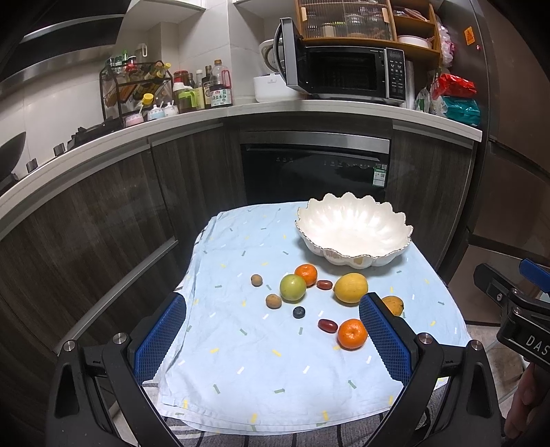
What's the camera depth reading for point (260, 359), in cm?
27.9 centimeters

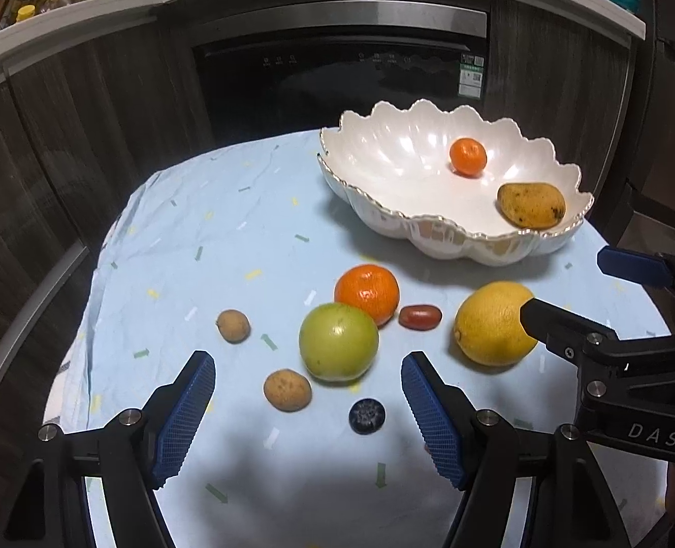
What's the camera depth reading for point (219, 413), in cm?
17.3 centimeters

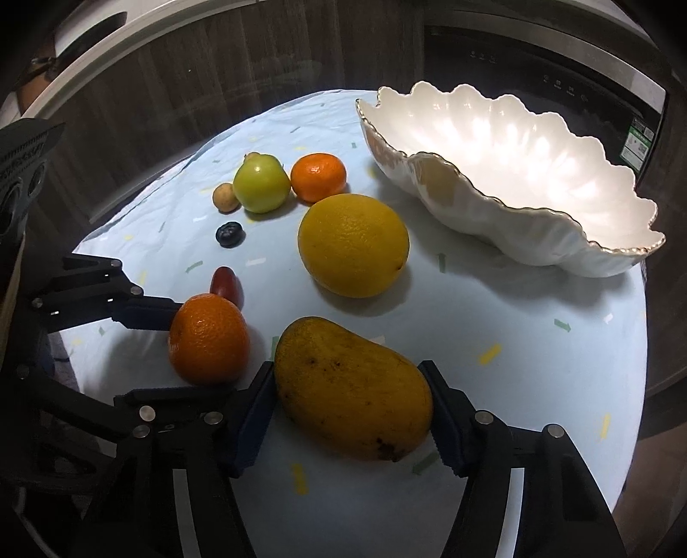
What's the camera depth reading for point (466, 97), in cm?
23.0 centimeters

